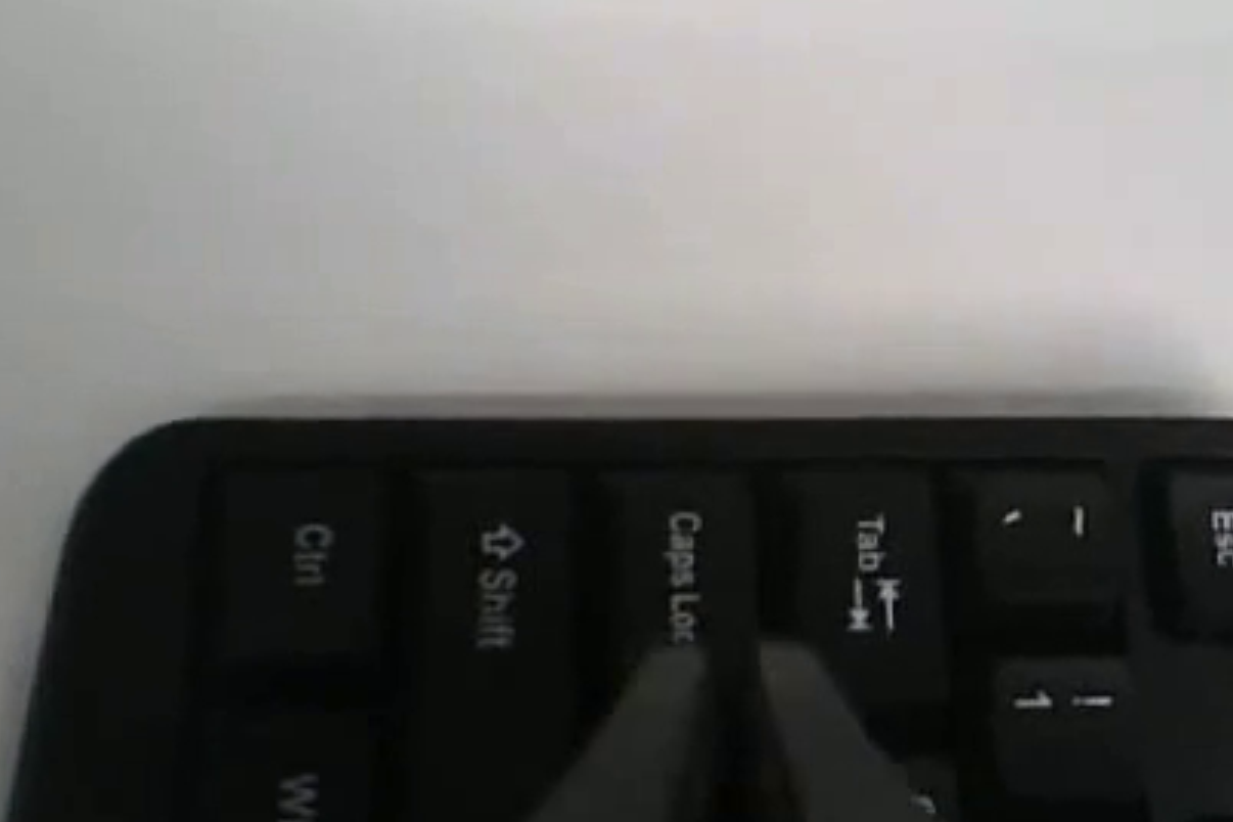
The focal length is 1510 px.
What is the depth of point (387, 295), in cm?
17.7
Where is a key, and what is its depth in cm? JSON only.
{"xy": [299, 529], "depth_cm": 15.2}
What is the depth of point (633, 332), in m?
0.179
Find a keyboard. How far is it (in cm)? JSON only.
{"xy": [338, 645], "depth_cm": 14.7}
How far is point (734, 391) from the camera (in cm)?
17.8
